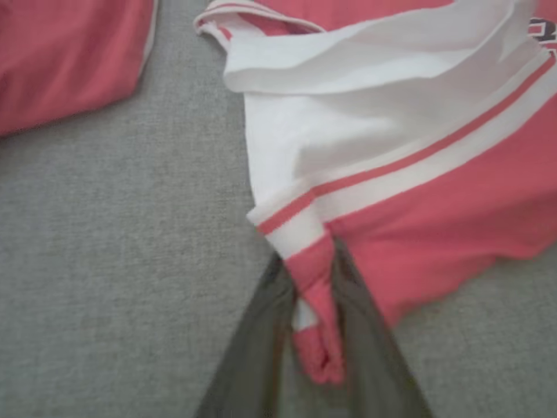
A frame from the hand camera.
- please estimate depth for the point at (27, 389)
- 8.3 centimeters
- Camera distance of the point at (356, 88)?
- 10.0 centimeters
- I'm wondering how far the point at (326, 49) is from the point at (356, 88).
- 1.9 centimeters
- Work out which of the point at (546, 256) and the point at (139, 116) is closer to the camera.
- the point at (546, 256)
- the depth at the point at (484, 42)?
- 9.2 centimeters
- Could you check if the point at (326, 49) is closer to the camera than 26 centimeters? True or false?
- true
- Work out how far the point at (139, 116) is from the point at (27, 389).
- 10.2 centimeters
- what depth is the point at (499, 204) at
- 8.9 centimeters
